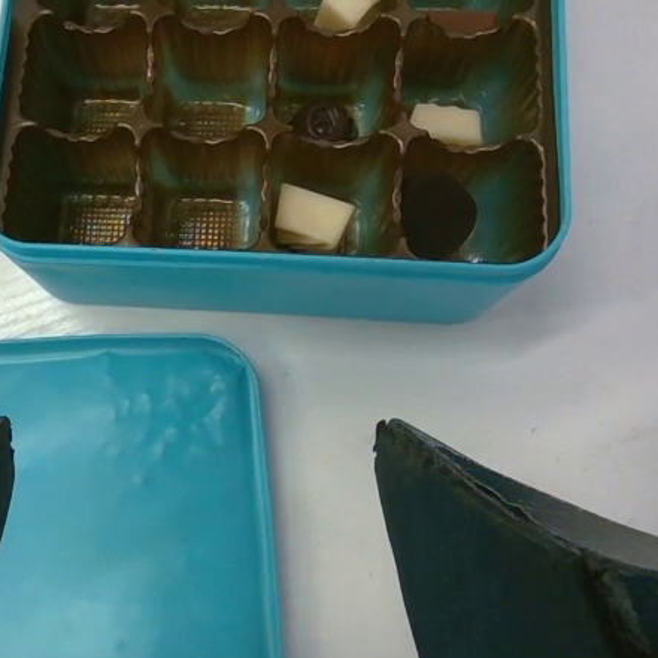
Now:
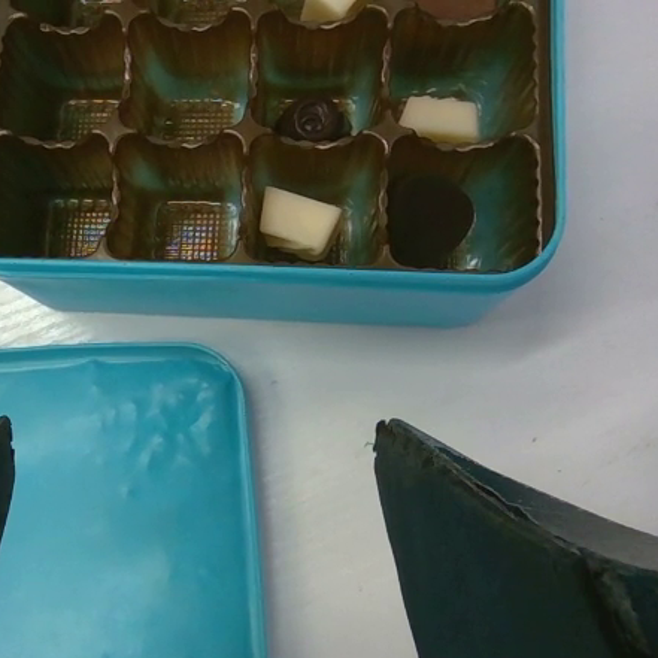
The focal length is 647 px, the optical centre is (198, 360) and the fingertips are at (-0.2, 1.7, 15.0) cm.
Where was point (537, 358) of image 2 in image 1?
[536, 353]
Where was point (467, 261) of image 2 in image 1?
[470, 260]
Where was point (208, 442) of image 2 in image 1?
[221, 433]
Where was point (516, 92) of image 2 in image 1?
[517, 101]
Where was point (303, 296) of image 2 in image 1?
[319, 286]
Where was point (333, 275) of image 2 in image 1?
[352, 264]
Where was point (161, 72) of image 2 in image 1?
[176, 75]
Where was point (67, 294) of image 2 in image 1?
[87, 283]
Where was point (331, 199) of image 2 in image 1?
[343, 198]
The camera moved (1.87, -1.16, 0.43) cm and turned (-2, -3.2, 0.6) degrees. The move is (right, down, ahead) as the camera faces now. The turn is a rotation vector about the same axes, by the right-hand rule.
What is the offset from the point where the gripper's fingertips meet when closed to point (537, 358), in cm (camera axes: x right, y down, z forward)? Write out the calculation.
Match in image 1: (536, 353)
Lens distortion: small
Without the rotation = (536, 353) rotated by (2, 3.2, -0.6) degrees = (584, 326)
Shift in x = 584 − 537 = 47 px
Pixels from centre = 584 − 198 = 386 px
Depth = (focal length × move right − pixels from centre × move ahead) ÷ shift = (647 × 1.87 − 386 × 0.43) ÷ 47 = (1209.89 − 165.98) ÷ 47 = 1043.91 ÷ 47 = 22.2 cm
Right of the camera = (x − centre x) × depth ÷ focal length = (537 − 198) × 22.2 ÷ 647 = 11.6 cm
Down from the camera = (y − centre y) × depth ÷ focal length = (358 − 360) × 22.2 ÷ 647 = -0.1 cm
Offset = (right, down, depth) − fingertips = (11.6, -0.1, 22.2) − (-0.2, 1.7, 15.0) = (11.8, -1.8, 7.2) cm
Is that point where the fingertips would close? no
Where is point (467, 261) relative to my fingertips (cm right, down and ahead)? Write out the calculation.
Match in image 1: (470, 260)
Lens distortion: small
Without the rotation = (470, 260) rotated by (2, 3.2, -0.6) degrees = (514, 231)
Shift in x = 514 − 467 = 47 px
Pixels from centre = 514 − 198 = 316 px
Depth = (focal length × move right − pixels from centre × move ahead) ÷ shift = (647 × 1.87 − 316 × 0.43) ÷ 47 = (1209.89 − 135.88) ÷ 47 = 1074.01 ÷ 47 = 22.9 cm
Right of the camera = (x − centre x) × depth ÷ focal length = (467 − 198) × 22.9 ÷ 647 = 9.5 cm
Down from the camera = (y − centre y) × depth ÷ focal length = (261 − 360) × 22.9 ÷ 647 = -3.5 cm
Offset = (right, down, depth) − fingertips = (9.5, -3.5, 22.9) − (-0.2, 1.7, 15.0) = (9.7, -5.2, 7.9) cm
Is that point where the fingertips would close? no
